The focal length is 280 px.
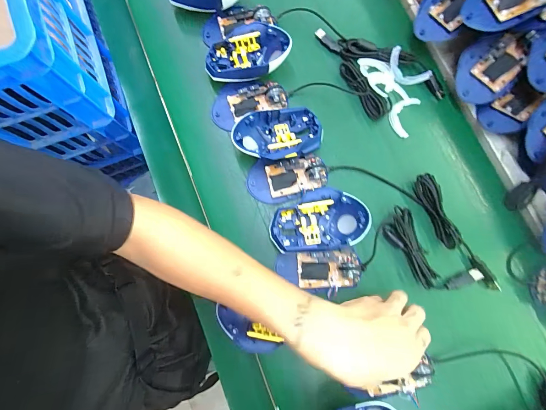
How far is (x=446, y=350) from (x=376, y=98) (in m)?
0.340

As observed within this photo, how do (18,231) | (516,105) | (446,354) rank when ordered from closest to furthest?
1. (18,231)
2. (446,354)
3. (516,105)

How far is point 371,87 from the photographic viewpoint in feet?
1.273

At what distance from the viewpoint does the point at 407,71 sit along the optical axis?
408 mm

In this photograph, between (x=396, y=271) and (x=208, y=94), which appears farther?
(x=208, y=94)

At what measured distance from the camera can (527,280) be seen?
0.359 metres

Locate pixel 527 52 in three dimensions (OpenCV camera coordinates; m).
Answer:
(0.323, -0.193, 0.352)

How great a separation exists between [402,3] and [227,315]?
52.6 cm

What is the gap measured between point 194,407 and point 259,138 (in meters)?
1.059

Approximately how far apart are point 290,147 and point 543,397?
1.394 ft

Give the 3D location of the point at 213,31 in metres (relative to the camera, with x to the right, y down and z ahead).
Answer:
(-0.092, -0.266, 0.429)

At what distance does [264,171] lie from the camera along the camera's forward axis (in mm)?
385

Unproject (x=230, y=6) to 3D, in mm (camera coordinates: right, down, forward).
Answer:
(-63, -296, 416)

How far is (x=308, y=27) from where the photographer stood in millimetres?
423

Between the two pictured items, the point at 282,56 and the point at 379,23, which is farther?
the point at 379,23

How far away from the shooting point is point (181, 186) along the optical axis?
15.28 inches

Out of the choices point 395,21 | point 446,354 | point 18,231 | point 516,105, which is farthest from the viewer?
point 395,21

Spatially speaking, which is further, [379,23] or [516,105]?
[379,23]

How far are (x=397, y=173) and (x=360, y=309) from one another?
21.0 centimetres

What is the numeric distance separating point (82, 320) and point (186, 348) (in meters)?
0.142

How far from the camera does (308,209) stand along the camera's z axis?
370mm

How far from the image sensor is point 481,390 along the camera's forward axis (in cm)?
34.7

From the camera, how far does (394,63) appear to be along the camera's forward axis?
0.405 metres
